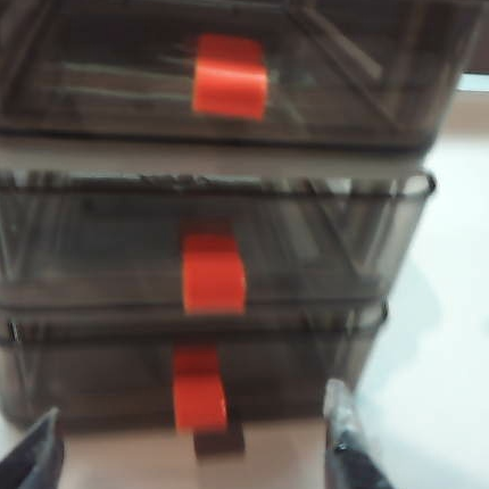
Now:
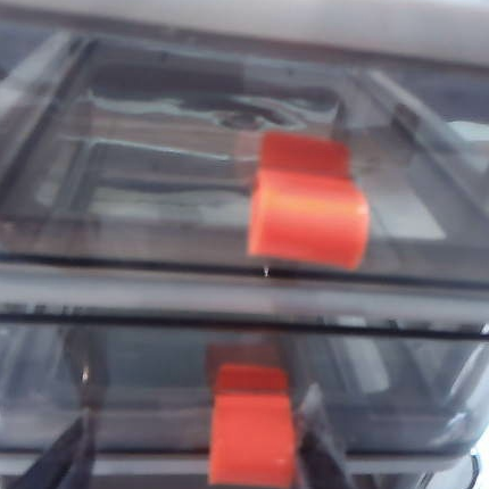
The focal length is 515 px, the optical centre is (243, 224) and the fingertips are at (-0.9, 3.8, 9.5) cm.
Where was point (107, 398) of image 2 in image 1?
[105, 264]
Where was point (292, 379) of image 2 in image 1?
[243, 248]
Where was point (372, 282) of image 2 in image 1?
[289, 148]
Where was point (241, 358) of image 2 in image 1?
[203, 231]
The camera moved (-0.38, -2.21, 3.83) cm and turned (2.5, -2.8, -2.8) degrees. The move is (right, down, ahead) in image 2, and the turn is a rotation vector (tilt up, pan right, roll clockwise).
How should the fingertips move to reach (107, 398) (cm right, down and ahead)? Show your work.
In image 1: (105, 264)
Lens distortion: small
With the camera's turn undone = (105, 264) rotated by (-2.5, 2.8, 2.8) degrees = (129, 280)
Shift in y = 280 - 398 = -118 px
Pixels from centre = 280 - 224 = 56 px
Depth = (focal length × move down - pixels from centre × move ahead) / shift = (515 × (-2.21) - 56 × 3.83) / (-118) = (-1138.15 - 214.48) / (-118) = -1352.63 / (-118) = 11.5 cm
Right of the camera = (x - centre x) × depth / focal length = (107 - 243) × 11.5 / 515 = -3.0 cm
Down from the camera = (y - centre y) × depth / focal length = (398 - 224) × 11.5 / 515 = 3.9 cm
Offset = (right, down, depth) - fingertips = (-3.0, 3.9, 11.5) - (-0.9, 3.8, 9.5) = (-2.1, 0.1, 2.0) cm
Between the fingers? no
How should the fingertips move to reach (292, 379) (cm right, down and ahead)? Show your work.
In image 1: (243, 248)
Lens distortion: small
With the camera's turn undone = (243, 248) rotated by (-2.5, 2.8, 2.8) degrees = (266, 271)
Shift in y = 271 - 379 = -108 px
Pixels from centre = 271 - 224 = 47 px
Depth = (focal length × move down - pixels from centre × move ahead) / shift = (515 × (-2.21) - 47 × 3.83) / (-108) = (-1138.15 - 180.01) / (-108) = -1318.16 / (-108) = 12.2 cm
Right of the camera = (x - centre x) × depth / focal length = (292 - 243) × 12.2 / 515 = 1.2 cm
Down from the camera = (y - centre y) × depth / focal length = (379 - 224) × 12.2 / 515 = 3.7 cm
Offset = (right, down, depth) - fingertips = (1.2, 3.7, 12.2) - (-0.9, 3.8, 9.5) = (2.1, -0.1, 2.7) cm
Between the fingers? no
